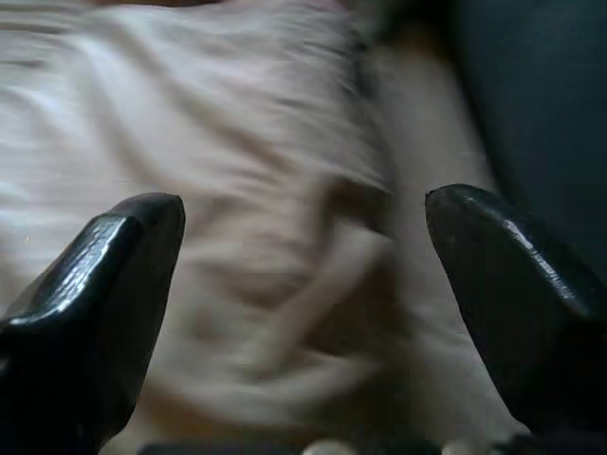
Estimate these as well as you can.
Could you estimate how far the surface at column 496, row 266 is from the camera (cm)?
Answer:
7.4
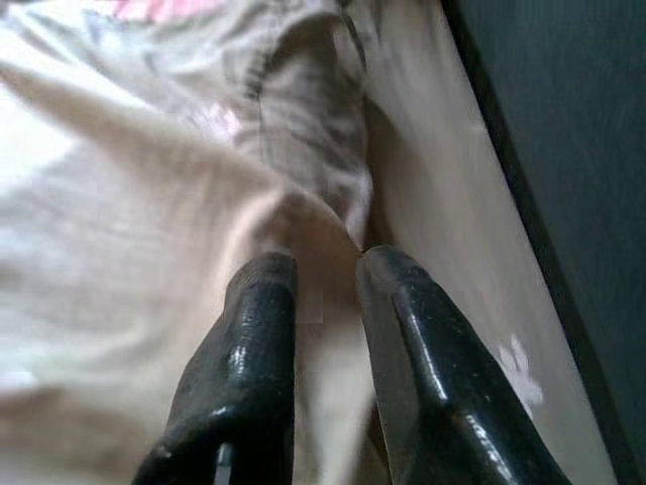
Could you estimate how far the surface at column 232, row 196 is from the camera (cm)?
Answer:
23.9
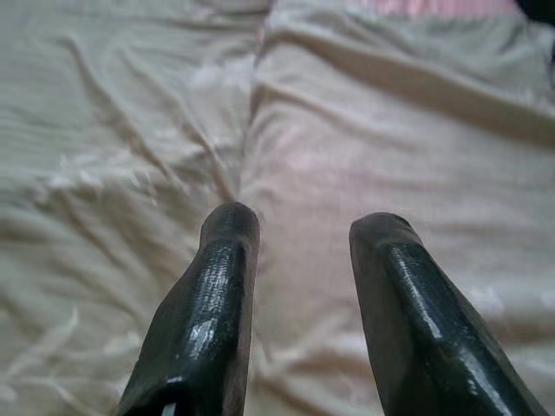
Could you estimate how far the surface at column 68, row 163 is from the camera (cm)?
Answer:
39.0
